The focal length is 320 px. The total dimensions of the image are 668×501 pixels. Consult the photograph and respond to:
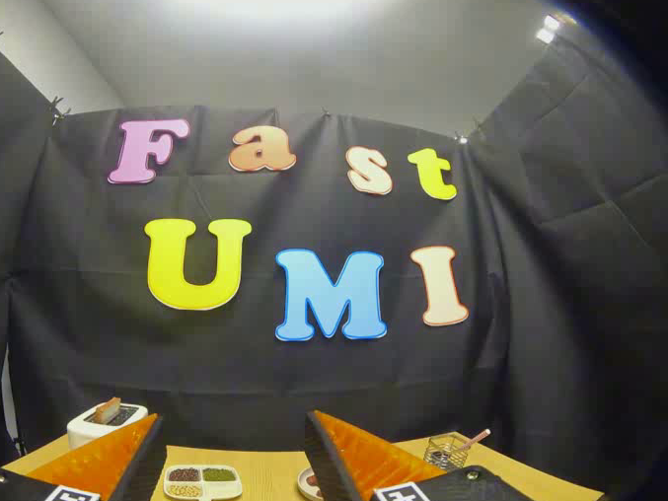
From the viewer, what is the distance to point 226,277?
847mm

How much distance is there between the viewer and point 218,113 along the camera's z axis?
1085 mm

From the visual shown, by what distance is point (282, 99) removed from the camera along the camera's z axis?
82.52 inches

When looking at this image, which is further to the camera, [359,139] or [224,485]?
[359,139]

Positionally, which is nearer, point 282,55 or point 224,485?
point 224,485

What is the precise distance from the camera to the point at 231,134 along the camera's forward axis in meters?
1.059

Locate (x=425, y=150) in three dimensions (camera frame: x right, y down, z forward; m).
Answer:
(0.413, -0.485, 1.286)

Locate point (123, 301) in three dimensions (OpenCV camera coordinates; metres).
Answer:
(-0.561, 0.149, 0.728)

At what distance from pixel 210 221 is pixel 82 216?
416mm

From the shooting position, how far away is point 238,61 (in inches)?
71.19

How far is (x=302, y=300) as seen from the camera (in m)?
0.886

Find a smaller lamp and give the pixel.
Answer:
[549, 24]

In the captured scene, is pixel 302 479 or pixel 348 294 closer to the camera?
pixel 302 479

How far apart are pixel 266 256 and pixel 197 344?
34.2cm

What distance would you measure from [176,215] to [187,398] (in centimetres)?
61.4

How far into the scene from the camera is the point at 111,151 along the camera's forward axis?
0.891m

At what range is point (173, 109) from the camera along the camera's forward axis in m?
1.034

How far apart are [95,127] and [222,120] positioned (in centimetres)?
49.2
